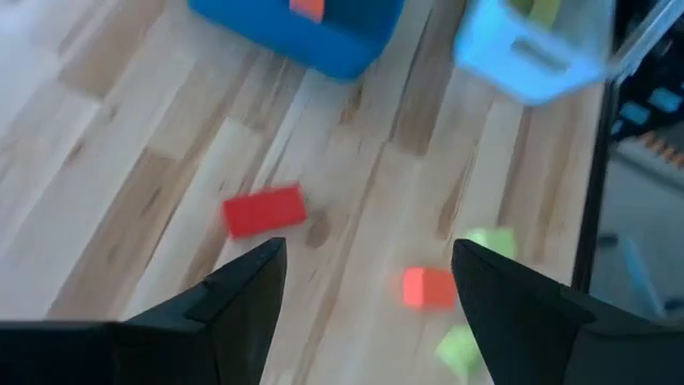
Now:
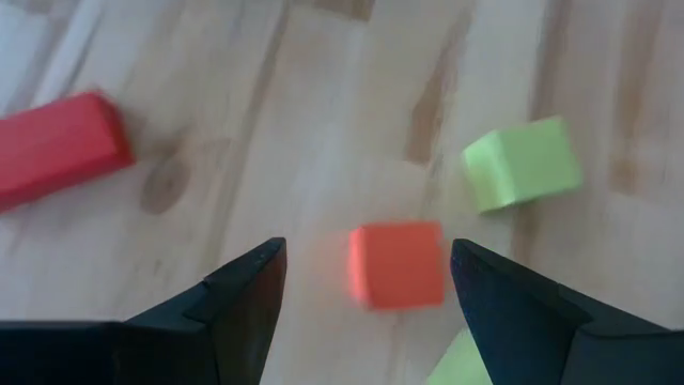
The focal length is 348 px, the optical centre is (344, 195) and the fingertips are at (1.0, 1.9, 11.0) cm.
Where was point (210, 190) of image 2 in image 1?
[340, 239]
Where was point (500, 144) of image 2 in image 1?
[485, 239]
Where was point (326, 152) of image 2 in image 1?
[398, 226]
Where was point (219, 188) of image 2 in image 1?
[345, 239]
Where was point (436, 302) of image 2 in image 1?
[449, 306]
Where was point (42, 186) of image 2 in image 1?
[260, 229]
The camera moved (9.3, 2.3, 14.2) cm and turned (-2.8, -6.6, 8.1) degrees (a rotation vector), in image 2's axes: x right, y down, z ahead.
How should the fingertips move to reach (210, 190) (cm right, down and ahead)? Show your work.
Match in image 1: (340, 239)
Lens distortion: small
With the camera's turn undone = (340, 239) rotated by (2.8, 6.6, -8.1) degrees = (385, 219)
Parallax in x = 385 - 210 = 175 px
Pixels from centre = 385 - 344 = 41 px
Depth = (focal length * move right - pixels from centre * move ahead) / parallax = (348 * 9.3 - 41 * 14.2) / 175 = (3236.4 - 582.2) / 175 = 2654.2 / 175 = 15.2 cm
Right of the camera = (x - centre x) * depth / focal length = (210 - 344) * 15.2 / 348 = -5.9 cm
Down from the camera = (y - centre y) * depth / focal length = (190 - 195) * 15.2 / 348 = -0.2 cm
From the fingertips = (right, down, depth) - fingertips = (-5.9, -0.2, 15.2) - (1.0, 1.9, 11.0) = (-6.9, -2.1, 4.2) cm
Would the fingertips close on that exact spot? no
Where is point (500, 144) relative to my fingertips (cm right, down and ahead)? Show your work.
Match in image 1: (485, 239)
Lens distortion: small
With the camera's turn undone = (485, 239) rotated by (2.8, 6.6, -8.1) degrees = (537, 200)
Parallax in y = 200 - 144 = 56 px
Pixels from centre = 200 - 195 = 5 px
Depth = (focal length * move down - pixels from centre * move ahead) / parallax = (348 * 2.3 - 5 * 14.2) / 56 = (800.4 - 71) / 56 = 729.4 / 56 = 13.0 cm
Right of the camera = (x - centre x) * depth / focal length = (500 - 344) * 13.0 / 348 = 5.8 cm
Down from the camera = (y - centre y) * depth / focal length = (144 - 195) * 13.0 / 348 = -1.9 cm
From the fingertips = (right, down, depth) - fingertips = (5.8, -1.9, 13.0) - (1.0, 1.9, 11.0) = (4.8, -3.8, 2.0) cm
Would the fingertips close on that exact spot? no
